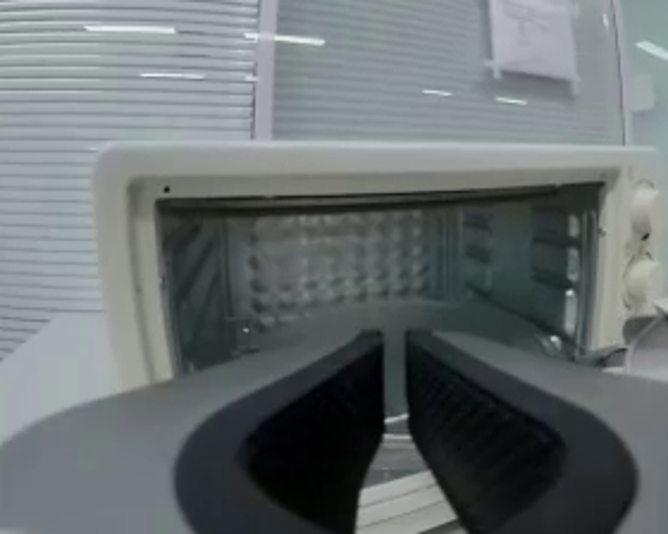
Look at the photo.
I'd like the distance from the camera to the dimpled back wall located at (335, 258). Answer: 452 mm
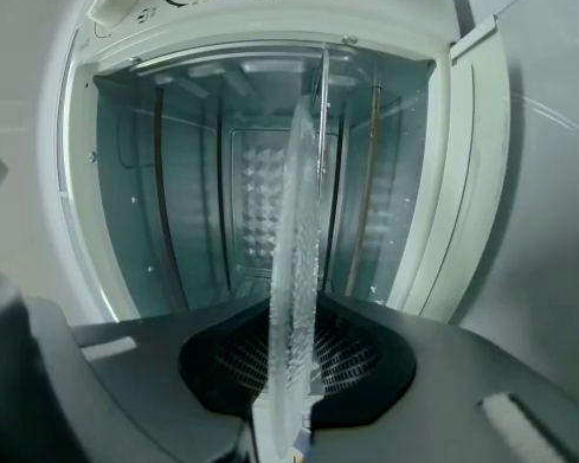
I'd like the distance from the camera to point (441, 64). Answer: 46 mm
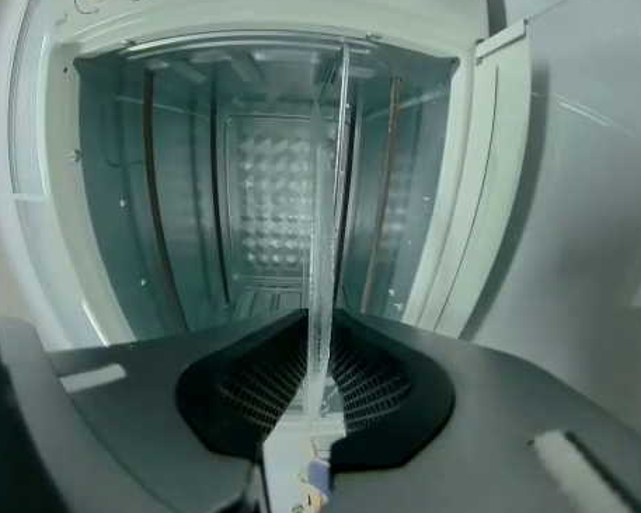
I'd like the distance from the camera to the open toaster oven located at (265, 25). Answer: 53 mm
